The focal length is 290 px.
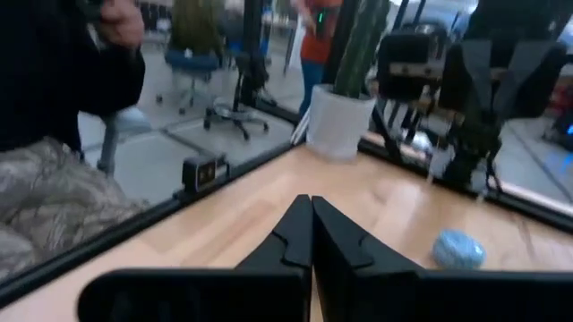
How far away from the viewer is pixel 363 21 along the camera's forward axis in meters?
0.57

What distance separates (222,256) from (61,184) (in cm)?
45.7

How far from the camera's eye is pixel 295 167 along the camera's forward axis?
593 millimetres

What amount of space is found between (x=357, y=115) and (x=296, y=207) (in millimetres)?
562

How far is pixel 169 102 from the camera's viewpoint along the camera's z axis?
3118 millimetres

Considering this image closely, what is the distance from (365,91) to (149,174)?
1.62m

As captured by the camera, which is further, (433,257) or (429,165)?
(429,165)

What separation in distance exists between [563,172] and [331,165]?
481.7 cm

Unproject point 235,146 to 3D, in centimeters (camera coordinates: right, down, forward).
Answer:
(-41.9, -11.4, 249.8)

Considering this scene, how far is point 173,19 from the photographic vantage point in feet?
9.04

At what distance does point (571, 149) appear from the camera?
471.4 cm

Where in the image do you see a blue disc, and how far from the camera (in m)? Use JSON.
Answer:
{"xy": [459, 249], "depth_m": 0.393}

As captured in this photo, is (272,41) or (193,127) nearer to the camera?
(193,127)

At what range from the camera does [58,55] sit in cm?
54.7

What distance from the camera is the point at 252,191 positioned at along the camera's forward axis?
480 mm

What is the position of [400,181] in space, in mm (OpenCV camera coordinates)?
(254, 47, 639)

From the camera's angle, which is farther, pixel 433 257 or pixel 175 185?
pixel 175 185

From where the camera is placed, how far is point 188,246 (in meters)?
0.35
